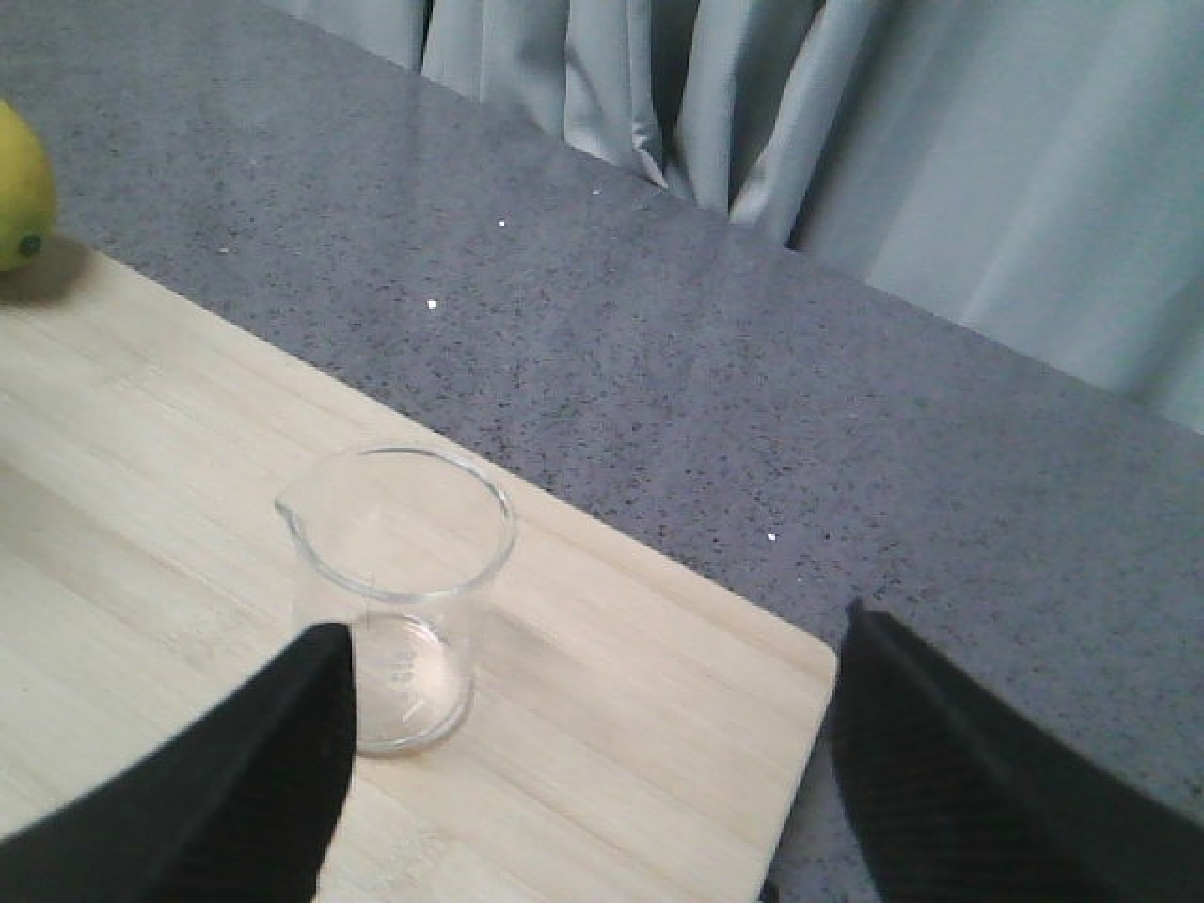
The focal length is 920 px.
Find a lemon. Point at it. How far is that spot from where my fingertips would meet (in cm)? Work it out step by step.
Where the fingertips would meet: pixel (613, 681), depth ≈ 11.7 cm
Lemon: pixel (27, 179), depth ≈ 31.3 cm
Forward = object depth - fingertip depth = 31.3 - 11.7 = 19.6 cm
Right of the fingertips ≈ -19.6 cm
Down from the fingertips ≈ -11.6 cm
Straight-line distance = √(forward² + right² + down²) = √(19.6² + (-19.6)² + (-11.6)²) = 30.0 cm
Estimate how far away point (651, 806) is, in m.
0.233
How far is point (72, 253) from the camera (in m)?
0.356
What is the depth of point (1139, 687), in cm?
33.9
